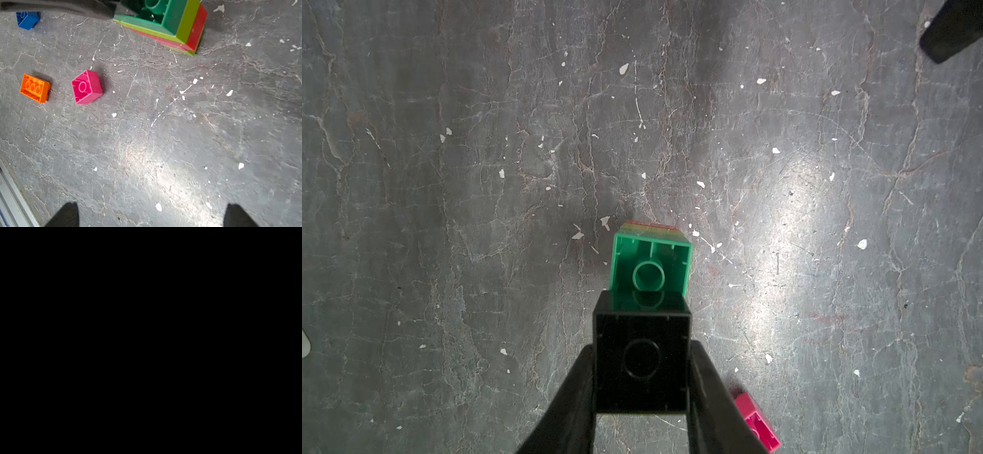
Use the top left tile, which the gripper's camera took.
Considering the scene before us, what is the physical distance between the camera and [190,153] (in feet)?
0.747

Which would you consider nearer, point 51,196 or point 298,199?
point 298,199

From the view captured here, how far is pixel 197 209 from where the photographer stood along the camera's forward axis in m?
0.223

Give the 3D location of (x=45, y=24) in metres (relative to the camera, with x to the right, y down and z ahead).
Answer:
(-0.182, -0.145, 0.369)

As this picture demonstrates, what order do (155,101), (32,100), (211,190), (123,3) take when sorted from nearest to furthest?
(123,3), (211,190), (155,101), (32,100)

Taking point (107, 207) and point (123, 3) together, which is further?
point (107, 207)

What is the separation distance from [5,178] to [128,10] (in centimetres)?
41.0

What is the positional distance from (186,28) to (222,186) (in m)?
0.138

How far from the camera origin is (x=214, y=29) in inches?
8.45

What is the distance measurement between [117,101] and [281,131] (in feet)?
0.599

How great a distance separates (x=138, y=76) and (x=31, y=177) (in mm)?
251

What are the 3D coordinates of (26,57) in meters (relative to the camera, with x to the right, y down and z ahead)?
(-0.228, -0.097, 0.397)

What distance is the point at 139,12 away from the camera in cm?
14.3

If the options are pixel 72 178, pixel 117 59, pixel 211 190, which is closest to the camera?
pixel 211 190

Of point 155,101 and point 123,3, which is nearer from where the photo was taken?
point 123,3

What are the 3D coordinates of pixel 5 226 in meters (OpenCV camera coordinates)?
(-0.246, 0.176, 0.398)

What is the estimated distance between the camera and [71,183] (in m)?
0.321

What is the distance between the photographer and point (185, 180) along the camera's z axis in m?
0.230

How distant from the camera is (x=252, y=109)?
19.7 cm

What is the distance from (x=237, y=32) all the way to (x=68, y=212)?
0.194 m

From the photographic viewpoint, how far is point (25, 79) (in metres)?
0.375

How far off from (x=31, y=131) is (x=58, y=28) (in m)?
0.167

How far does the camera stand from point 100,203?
29.0cm
